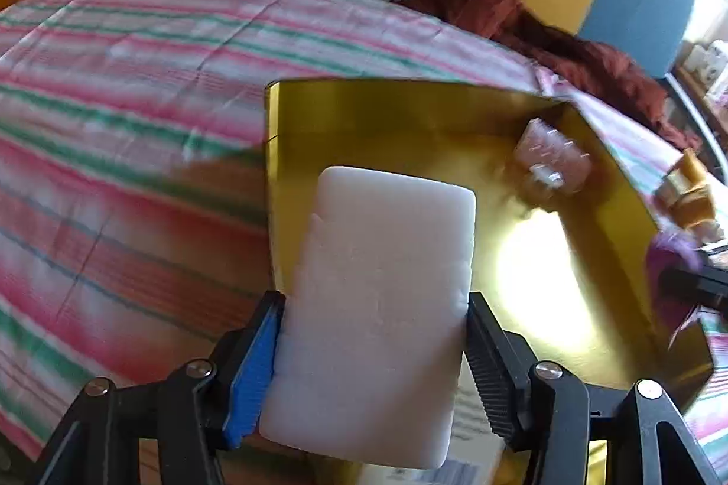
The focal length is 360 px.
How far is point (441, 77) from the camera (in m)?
0.36
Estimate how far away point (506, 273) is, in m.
0.23
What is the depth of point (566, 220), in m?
0.28
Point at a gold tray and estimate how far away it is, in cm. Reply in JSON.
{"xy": [559, 274], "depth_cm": 24.2}
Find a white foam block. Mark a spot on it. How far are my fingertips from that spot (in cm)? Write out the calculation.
Where the fingertips would meet: at (371, 297), depth ≈ 13.1 cm
White foam block: at (366, 368), depth ≈ 9.6 cm
Ahead = object depth - fingertip depth = 9.6 - 13.1 = -3.5 cm
Right of the fingertips ≈ -0.1 cm
Down from the fingertips ≈ 1.2 cm
Distance = sqrt(ahead^2 + right^2 + down^2) = sqrt((-3.5)^2 + (-0.1)^2 + 1.2^2) = 3.7 cm
